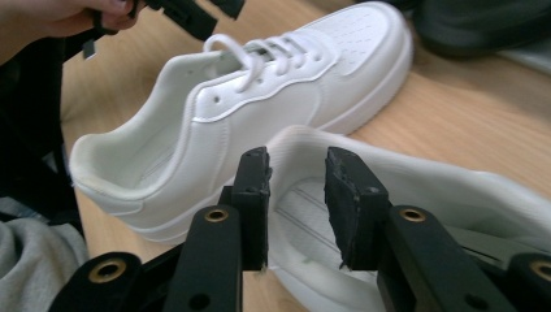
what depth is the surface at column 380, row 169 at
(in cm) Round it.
Maybe 14 centimeters.
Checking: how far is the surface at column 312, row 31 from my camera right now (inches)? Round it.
Maybe 9 inches.
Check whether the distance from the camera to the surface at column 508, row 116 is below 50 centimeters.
yes
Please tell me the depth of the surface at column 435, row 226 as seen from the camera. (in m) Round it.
About 0.06 meters.
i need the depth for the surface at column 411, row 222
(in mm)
I'd say 66 millimeters.
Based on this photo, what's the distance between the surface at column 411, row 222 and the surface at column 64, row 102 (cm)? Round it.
They're about 48 centimeters apart.
